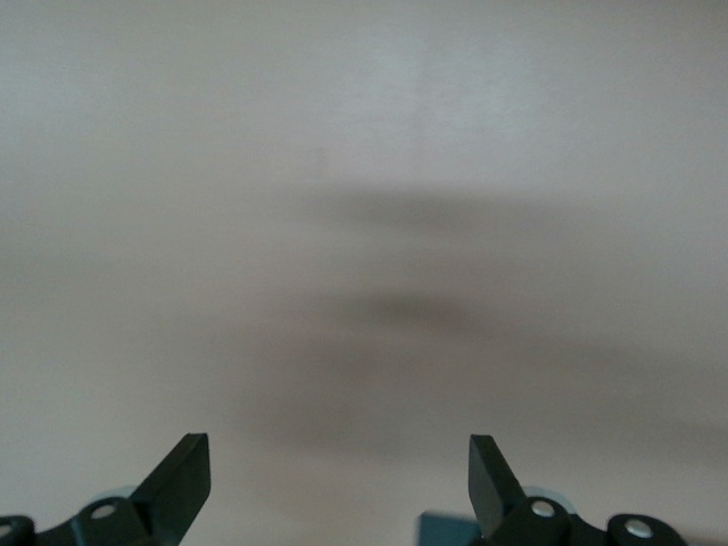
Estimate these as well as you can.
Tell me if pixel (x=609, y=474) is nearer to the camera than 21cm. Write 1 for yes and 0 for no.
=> 0
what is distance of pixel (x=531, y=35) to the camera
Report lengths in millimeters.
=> Its depth is about 347mm.
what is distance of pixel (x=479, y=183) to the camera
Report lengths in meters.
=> It's 0.387m away.
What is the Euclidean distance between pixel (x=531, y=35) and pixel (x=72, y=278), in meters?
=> Just about 0.510m.
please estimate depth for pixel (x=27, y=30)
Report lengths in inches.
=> Around 15.9in.
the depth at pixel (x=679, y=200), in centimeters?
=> About 36.7cm from the camera.
